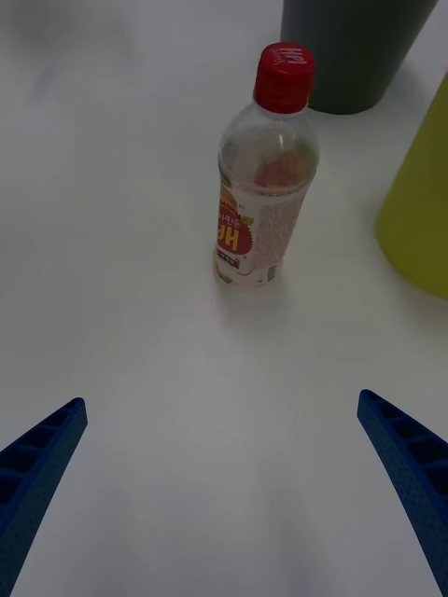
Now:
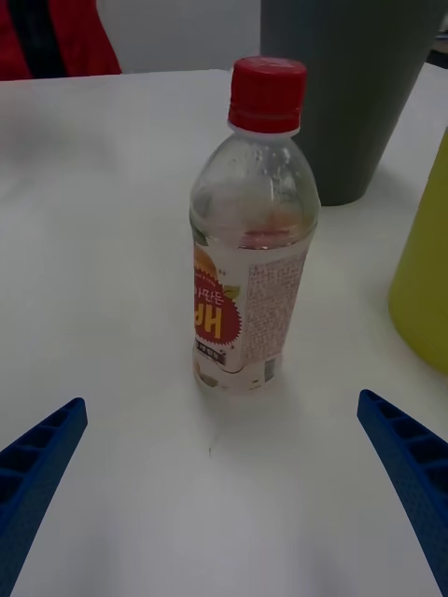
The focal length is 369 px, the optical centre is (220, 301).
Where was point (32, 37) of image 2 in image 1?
out of view
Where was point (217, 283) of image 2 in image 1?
[237, 213]
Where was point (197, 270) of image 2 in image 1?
[222, 202]
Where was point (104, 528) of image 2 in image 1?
[155, 373]
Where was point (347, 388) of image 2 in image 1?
[330, 287]
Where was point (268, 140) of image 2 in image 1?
[282, 117]
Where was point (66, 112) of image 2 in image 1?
out of view
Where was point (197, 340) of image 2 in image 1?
[218, 248]
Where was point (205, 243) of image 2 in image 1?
[229, 186]
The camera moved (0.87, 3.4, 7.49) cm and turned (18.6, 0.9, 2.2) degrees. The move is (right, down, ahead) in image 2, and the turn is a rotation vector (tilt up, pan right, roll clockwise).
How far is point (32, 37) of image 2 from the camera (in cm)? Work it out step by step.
Match in image 1: out of view, so can't triangulate
Depth ≈ 105.8 cm
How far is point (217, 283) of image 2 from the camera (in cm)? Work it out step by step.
Match in image 1: (237, 213)
Lens distortion: small
Without the rotation = (237, 213) rotated by (-18.6, -0.9, -2.2) degrees = (230, 334)
Disparity in y = 334 − 283 = 51 px
Pixels from centre = 334 − 301 = 33 px
Depth = (focal length × move down − pixels from centre × move ahead) / disparity = (369 × 3.4 − 33 × 7.49) / 51 = (1254.6 − 247.17) / 51 = 1007.43 / 51 = 19.8 cm
